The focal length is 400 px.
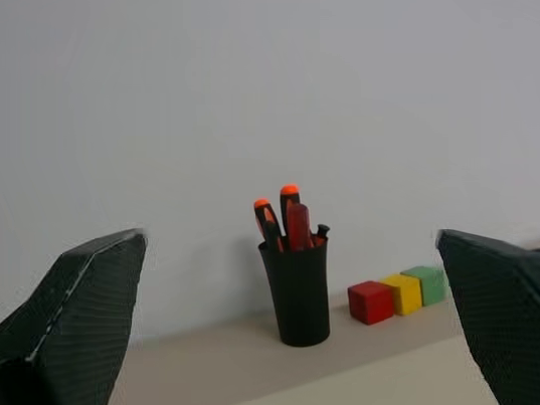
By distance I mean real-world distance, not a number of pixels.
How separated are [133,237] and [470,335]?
80 mm

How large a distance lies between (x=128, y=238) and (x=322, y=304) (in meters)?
0.403

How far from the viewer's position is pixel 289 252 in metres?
0.440

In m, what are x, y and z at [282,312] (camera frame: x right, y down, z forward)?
(0.014, 0.129, 0.462)

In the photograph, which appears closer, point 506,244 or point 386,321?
point 506,244

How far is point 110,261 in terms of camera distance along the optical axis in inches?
3.06

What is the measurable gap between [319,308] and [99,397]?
1.340ft

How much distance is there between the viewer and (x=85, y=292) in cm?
6.7

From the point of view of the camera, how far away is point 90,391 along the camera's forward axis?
0.068m

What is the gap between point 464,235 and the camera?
0.314 feet

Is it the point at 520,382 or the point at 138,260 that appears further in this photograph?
the point at 138,260

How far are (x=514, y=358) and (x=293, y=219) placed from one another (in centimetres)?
36.8

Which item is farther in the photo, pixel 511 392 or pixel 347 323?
pixel 347 323

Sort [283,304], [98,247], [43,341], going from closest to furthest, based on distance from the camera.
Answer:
[43,341] < [98,247] < [283,304]

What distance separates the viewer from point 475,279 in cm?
8.6

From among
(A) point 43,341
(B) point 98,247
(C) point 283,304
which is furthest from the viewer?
(C) point 283,304

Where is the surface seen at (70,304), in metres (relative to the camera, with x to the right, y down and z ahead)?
(-0.032, 0.017, 0.063)

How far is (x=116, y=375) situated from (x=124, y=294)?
0.65 inches

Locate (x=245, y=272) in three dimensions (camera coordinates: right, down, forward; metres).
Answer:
(-0.033, 0.098, 0.548)

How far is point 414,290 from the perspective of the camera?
51.1 centimetres

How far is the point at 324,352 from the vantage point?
1.427ft

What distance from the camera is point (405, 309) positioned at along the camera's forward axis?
1.642ft

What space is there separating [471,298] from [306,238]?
1.169ft
